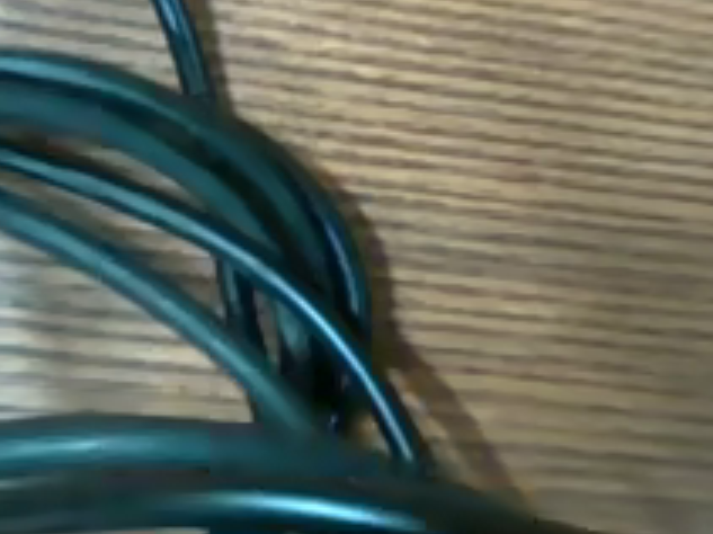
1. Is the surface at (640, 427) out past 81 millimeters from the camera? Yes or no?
Yes.
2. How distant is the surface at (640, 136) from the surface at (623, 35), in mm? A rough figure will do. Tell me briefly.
My estimate is 12 millimeters.
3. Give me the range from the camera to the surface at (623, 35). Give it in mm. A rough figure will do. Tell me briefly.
The camera is 131 millimeters from the surface at (623, 35).
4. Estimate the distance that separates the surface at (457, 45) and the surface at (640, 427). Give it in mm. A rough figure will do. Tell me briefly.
51 millimeters or so.
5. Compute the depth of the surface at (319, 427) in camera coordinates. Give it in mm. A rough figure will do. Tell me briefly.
123 millimeters.
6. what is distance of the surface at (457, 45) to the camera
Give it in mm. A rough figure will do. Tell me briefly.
129 millimeters or so.
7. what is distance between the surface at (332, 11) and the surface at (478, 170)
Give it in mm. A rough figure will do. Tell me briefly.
About 24 millimeters apart.
